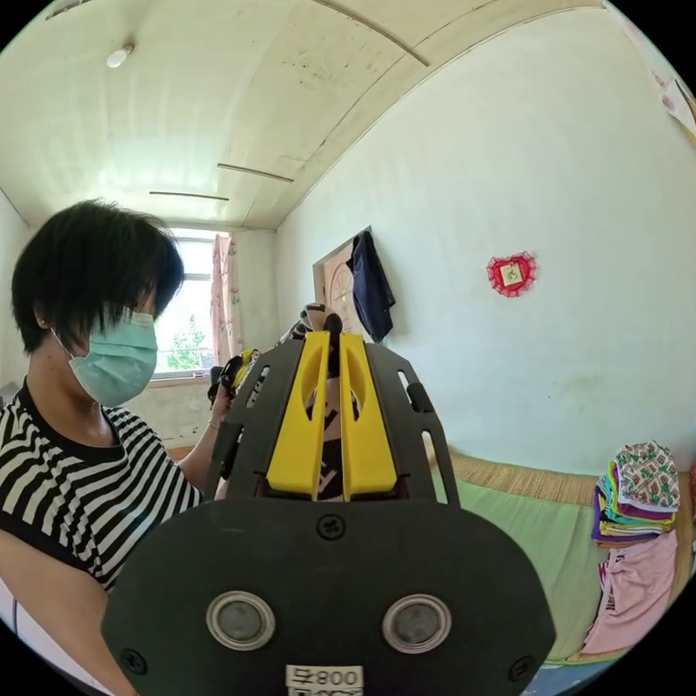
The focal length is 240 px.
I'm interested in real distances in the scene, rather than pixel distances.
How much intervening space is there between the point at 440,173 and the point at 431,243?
590 mm

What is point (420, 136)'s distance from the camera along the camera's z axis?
1622mm

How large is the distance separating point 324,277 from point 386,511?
3.44 meters

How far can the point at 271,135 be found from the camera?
199.9 cm

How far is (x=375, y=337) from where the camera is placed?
7.485 feet

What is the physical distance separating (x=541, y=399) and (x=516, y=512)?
679 mm

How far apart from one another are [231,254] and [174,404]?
107.00 inches

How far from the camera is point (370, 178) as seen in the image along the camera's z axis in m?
2.22

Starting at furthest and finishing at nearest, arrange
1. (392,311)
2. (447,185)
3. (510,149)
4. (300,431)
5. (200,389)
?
(200,389), (392,311), (447,185), (510,149), (300,431)

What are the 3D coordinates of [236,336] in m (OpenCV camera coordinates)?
(-1.896, -0.187, 3.898)

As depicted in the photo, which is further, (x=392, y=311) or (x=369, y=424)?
(x=392, y=311)

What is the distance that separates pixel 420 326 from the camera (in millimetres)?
1987

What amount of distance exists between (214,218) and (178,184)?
1.17 metres

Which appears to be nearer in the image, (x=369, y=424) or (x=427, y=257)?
(x=369, y=424)

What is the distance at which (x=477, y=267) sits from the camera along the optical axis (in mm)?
1519

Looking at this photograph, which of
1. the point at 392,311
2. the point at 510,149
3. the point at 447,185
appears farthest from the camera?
the point at 392,311

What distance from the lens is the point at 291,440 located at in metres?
0.07

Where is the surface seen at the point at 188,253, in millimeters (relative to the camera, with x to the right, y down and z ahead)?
(-2767, -1621, 3514)

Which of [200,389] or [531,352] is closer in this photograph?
[531,352]

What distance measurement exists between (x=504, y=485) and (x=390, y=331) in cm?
157.3

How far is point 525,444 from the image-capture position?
1.29 metres

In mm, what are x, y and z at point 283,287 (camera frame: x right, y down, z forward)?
(-1177, -1094, 4278)

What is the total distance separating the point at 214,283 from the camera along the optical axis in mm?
3754
